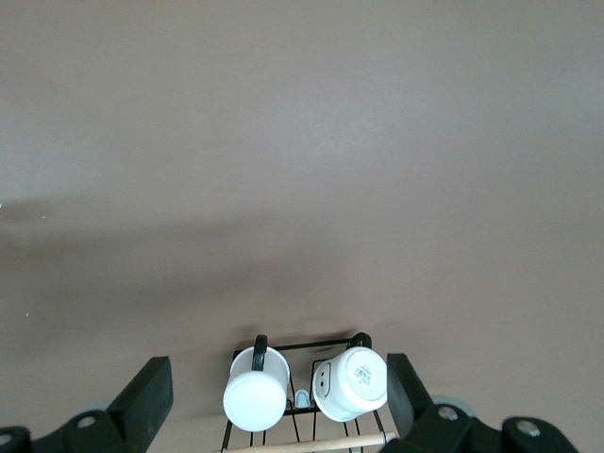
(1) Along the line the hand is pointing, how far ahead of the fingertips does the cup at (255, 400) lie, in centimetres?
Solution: 29.6cm
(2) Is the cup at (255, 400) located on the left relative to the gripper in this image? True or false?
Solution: true
